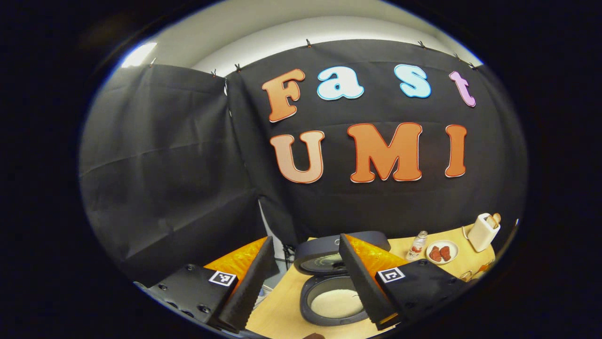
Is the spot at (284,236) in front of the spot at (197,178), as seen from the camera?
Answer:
no
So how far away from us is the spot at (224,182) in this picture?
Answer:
78 centimetres
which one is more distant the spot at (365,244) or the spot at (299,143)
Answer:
the spot at (299,143)
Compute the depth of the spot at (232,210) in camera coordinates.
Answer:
78 centimetres
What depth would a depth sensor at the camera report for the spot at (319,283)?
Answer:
34 centimetres
